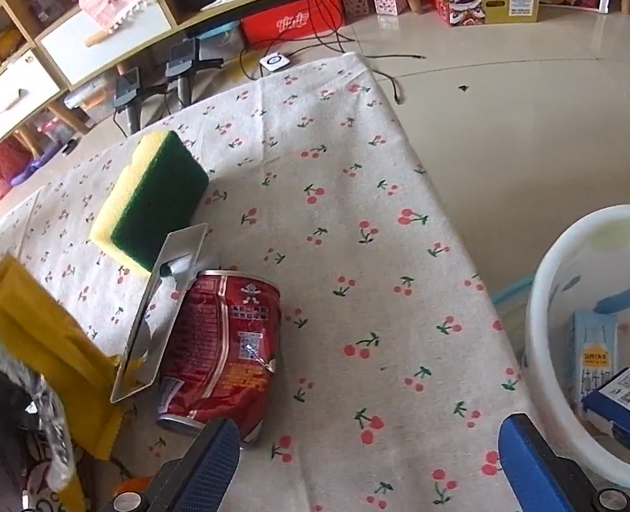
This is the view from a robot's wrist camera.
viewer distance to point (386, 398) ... 18.5 centimeters.
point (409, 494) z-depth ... 15.7 centimeters.
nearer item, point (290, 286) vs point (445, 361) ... Point (445, 361).
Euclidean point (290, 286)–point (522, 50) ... 94.7 centimeters.
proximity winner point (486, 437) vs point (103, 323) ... Point (486, 437).
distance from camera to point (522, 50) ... 81.0 centimeters.
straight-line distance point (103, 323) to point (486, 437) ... 26.5 centimeters.
